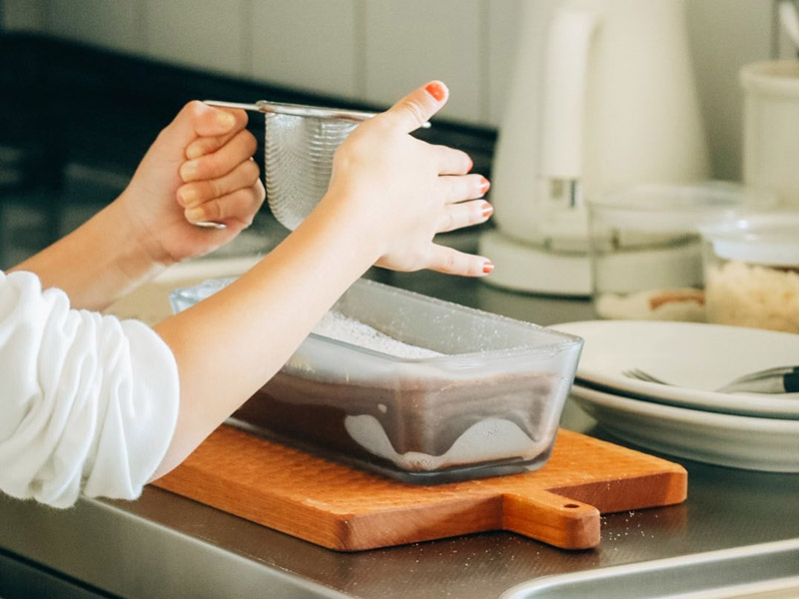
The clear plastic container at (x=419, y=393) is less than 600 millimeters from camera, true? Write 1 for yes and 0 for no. 0
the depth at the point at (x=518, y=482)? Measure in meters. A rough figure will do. It's roughly 1.21 meters from the lens.
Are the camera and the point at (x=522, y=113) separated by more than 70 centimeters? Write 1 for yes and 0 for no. 1
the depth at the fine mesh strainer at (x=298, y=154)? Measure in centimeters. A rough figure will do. I'd say 129 centimeters.
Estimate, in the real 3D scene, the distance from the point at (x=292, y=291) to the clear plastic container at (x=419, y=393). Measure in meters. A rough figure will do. The distance is about 0.10 meters.
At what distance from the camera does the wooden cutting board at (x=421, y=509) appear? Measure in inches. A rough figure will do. Maybe 46 inches.
